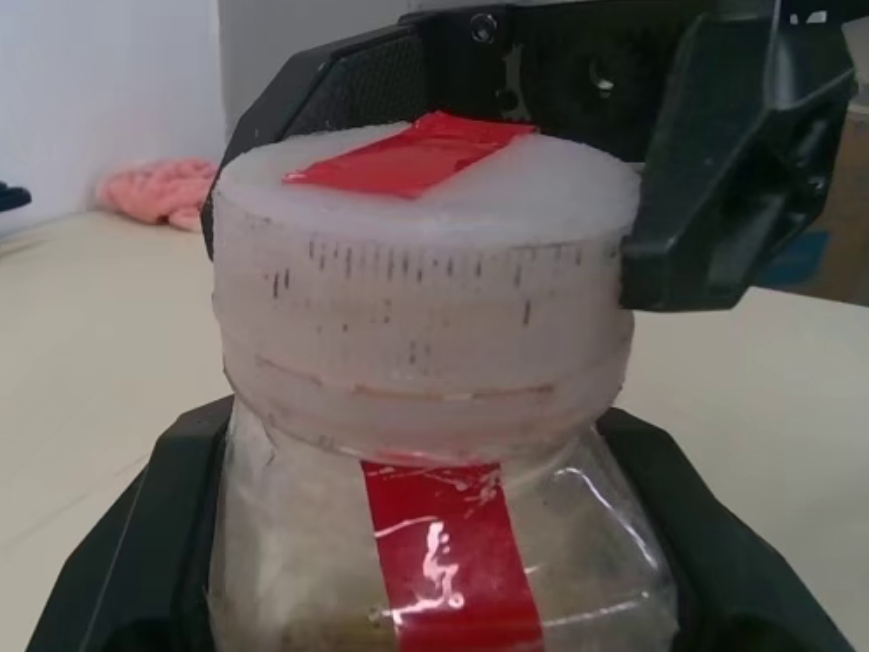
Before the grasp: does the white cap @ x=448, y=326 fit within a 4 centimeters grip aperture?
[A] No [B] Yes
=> B
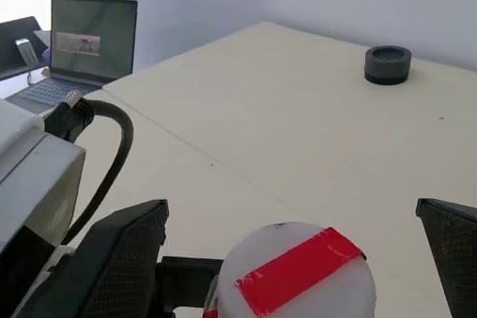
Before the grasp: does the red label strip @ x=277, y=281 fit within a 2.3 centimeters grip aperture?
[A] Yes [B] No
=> A
